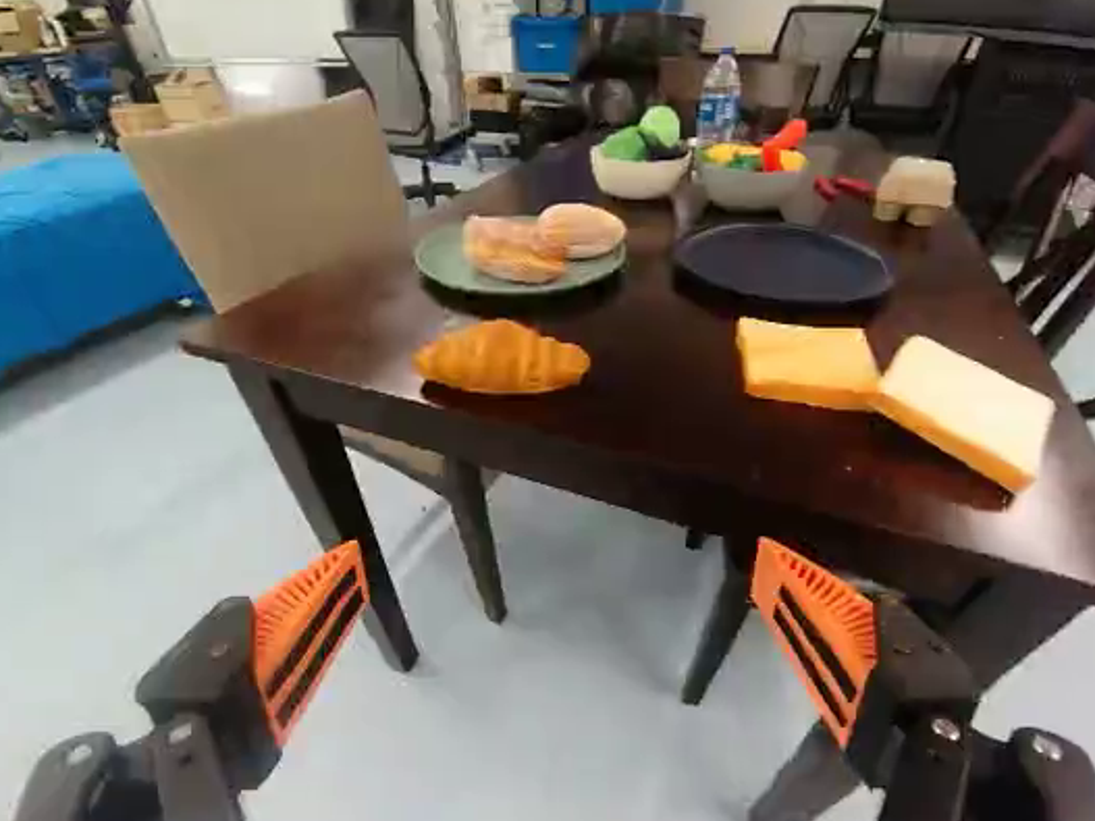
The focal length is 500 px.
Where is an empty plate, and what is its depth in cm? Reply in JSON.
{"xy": [786, 262], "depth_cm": 60.7}
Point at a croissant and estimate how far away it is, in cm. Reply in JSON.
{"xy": [501, 356], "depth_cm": 38.4}
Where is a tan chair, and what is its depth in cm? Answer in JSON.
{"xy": [271, 196], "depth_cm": 81.5}
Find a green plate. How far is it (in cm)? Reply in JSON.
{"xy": [441, 262], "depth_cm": 58.2}
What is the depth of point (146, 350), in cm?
187.2
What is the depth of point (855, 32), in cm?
253.3
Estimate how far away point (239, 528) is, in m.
1.220
